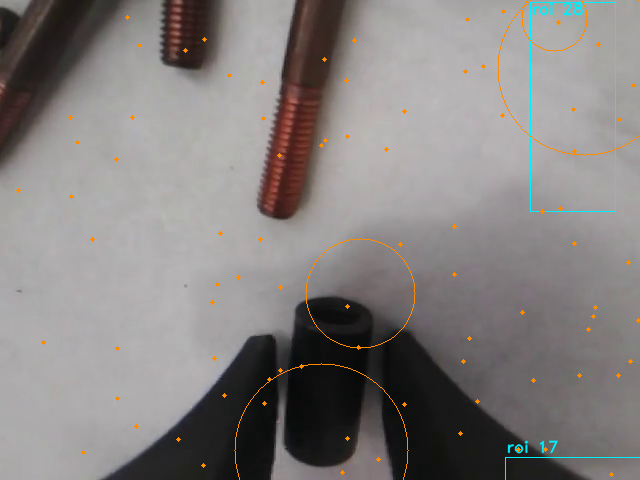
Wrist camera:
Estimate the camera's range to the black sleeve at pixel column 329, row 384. Approximately 10.3 centimetres.
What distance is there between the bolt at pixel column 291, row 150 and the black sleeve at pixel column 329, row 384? Approximately 5.0 centimetres.
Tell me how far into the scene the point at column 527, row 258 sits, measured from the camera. Approximately 11.2 centimetres.
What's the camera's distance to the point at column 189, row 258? Approximately 12.0 centimetres.
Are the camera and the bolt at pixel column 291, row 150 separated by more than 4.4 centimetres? Yes.
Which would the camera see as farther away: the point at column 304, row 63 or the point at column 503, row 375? The point at column 503, row 375.
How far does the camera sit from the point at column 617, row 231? Approximately 10.8 centimetres.
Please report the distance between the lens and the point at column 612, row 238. Approximately 10.9 centimetres.
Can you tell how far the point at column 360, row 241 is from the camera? Approximately 11.5 centimetres.
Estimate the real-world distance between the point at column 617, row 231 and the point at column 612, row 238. Approximately 0.2 centimetres.
